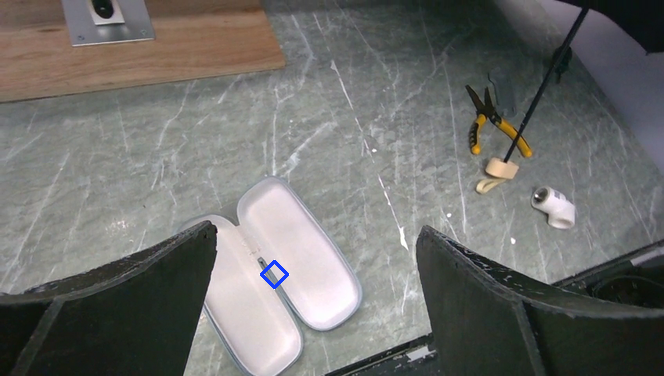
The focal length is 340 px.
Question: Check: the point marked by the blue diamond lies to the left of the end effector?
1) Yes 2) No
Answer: 1

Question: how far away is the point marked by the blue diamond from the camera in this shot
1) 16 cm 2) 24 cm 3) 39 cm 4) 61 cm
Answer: 3

